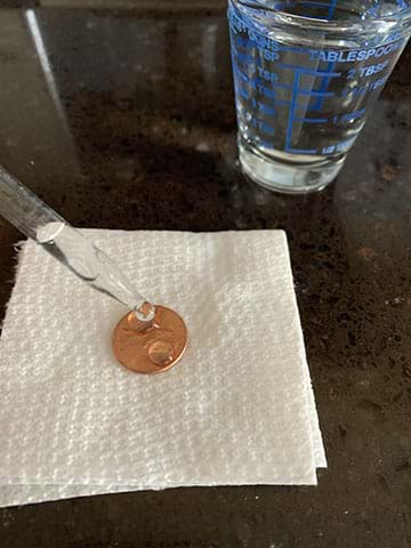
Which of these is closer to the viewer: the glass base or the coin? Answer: the coin
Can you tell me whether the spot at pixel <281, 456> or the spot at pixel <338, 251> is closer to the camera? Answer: the spot at pixel <281, 456>
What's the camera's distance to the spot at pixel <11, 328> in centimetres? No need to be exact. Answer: 21 cm
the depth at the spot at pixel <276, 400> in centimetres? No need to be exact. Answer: 20 cm
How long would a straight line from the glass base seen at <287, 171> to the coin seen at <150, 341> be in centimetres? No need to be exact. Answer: 8 cm
